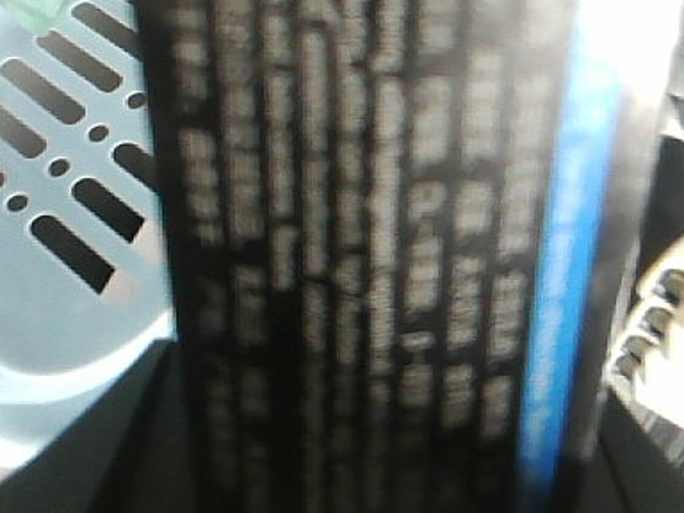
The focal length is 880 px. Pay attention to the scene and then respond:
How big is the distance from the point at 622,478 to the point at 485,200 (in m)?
0.037

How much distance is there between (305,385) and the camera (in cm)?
7.1

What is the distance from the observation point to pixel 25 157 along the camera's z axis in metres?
0.322

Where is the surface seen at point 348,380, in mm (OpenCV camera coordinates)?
(1, 10, 70)

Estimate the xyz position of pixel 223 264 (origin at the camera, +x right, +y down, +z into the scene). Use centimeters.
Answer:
(-0.9, 0.1, 6.6)

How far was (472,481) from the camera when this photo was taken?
77mm

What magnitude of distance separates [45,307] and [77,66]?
116mm

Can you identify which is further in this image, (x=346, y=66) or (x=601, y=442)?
(x=601, y=442)

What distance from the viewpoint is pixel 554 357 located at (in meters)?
0.070

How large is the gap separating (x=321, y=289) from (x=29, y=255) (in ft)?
0.793

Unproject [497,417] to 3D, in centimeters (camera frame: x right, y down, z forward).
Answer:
(1.3, 1.3, 7.3)

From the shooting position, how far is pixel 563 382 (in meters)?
0.072

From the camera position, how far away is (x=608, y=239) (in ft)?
0.213

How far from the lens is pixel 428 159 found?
0.060 m

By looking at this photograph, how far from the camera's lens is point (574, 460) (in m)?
0.077

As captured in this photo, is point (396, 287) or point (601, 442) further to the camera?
point (601, 442)

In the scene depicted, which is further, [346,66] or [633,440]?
[633,440]

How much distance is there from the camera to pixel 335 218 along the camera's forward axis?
0.063 m

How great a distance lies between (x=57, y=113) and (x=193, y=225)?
0.291 metres
